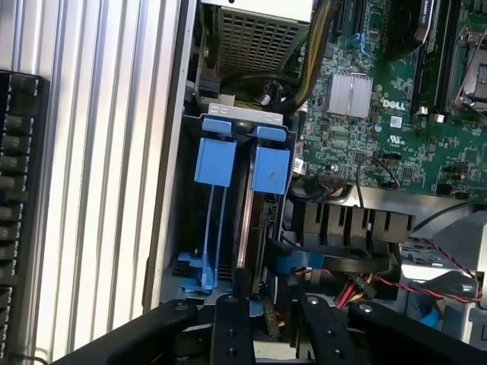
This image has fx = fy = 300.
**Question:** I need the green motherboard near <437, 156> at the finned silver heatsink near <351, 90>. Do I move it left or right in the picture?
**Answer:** left

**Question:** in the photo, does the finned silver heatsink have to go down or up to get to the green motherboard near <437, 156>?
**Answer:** down

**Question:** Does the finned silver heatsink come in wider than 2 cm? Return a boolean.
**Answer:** true

